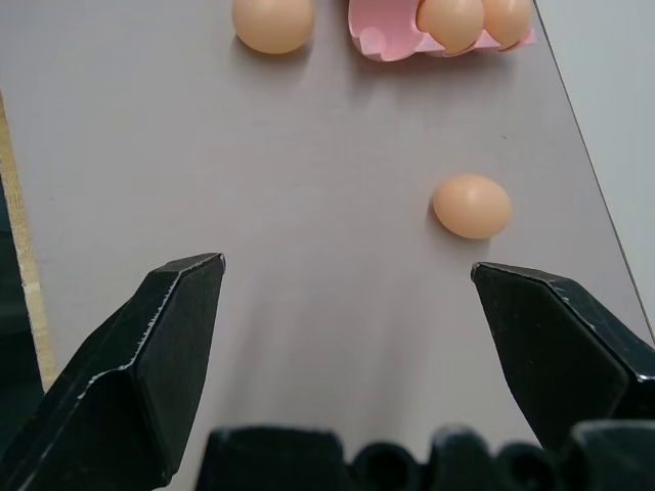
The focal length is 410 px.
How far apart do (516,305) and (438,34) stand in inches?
8.51

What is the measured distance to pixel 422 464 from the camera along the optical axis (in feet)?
0.191

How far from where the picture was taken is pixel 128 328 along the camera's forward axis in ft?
0.206

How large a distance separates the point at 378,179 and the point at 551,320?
7.08 inches

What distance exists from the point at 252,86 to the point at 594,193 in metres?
0.259

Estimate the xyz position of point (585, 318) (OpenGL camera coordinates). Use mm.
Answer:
(43, -12, -66)

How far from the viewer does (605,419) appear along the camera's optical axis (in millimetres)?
60

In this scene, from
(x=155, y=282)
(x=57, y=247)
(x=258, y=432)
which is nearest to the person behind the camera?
(x=258, y=432)

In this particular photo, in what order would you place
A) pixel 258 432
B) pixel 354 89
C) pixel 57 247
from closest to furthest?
pixel 258 432
pixel 57 247
pixel 354 89

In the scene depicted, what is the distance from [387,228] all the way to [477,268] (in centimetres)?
13.3

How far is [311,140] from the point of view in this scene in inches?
9.41

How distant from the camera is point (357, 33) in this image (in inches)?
9.19

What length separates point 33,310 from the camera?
19.8 cm

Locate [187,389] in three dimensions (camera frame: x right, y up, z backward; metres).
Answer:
(-0.025, -0.027, -0.075)

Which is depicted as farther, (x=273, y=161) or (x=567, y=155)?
(x=567, y=155)

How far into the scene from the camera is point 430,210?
9.68 inches

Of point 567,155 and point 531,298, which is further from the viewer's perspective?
point 567,155

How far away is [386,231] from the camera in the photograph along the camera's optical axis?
234 millimetres

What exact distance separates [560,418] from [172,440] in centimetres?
6.6

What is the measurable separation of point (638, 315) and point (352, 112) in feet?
0.817

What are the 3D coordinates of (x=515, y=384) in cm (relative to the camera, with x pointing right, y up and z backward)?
(4.1, -2.9, -8.4)

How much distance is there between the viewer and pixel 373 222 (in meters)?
0.234
